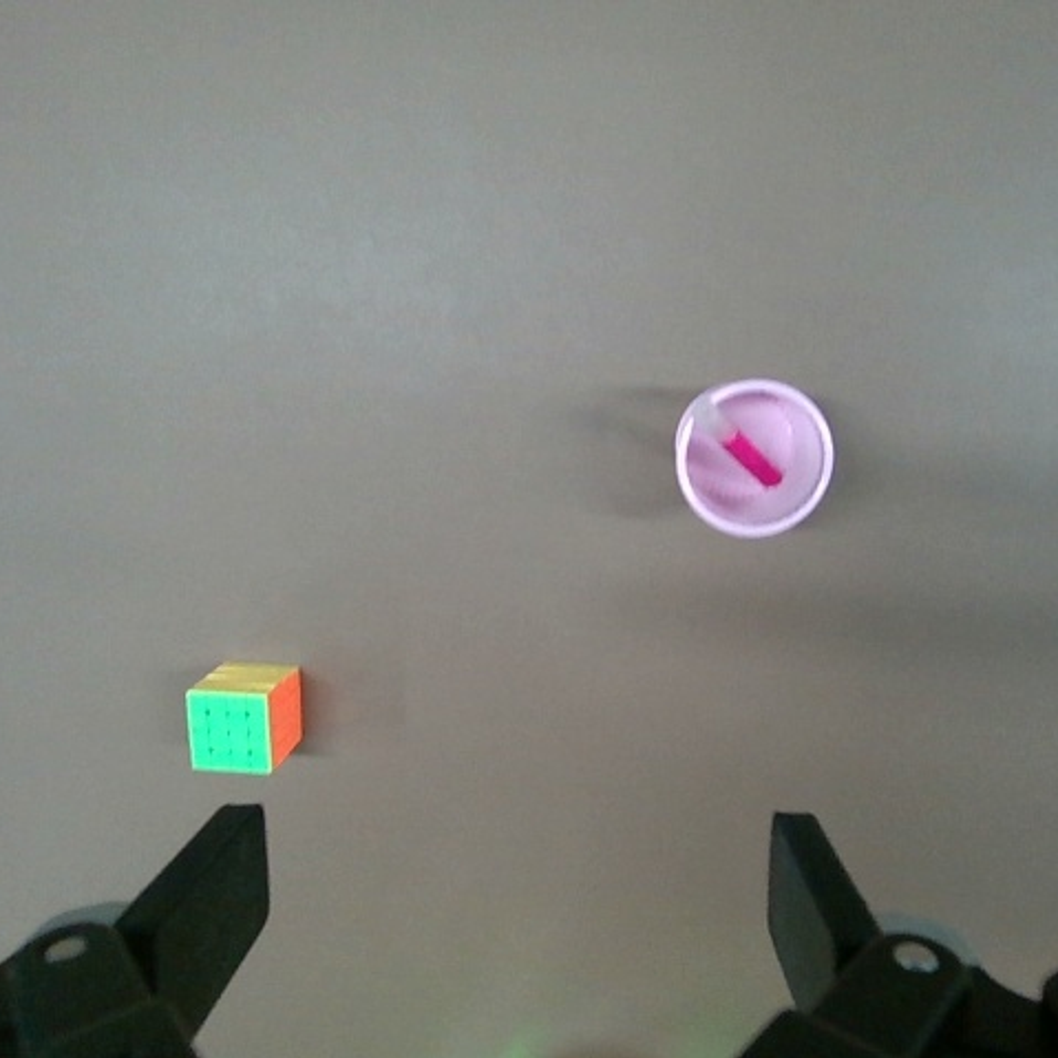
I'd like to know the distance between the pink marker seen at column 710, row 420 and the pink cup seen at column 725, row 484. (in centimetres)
About 11.2cm apart.
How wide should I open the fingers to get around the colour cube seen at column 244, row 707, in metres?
0.077m, roughly.
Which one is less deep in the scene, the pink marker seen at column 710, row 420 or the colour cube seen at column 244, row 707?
The pink marker is in front.
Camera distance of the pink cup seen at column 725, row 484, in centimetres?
Roughly 58.8cm.
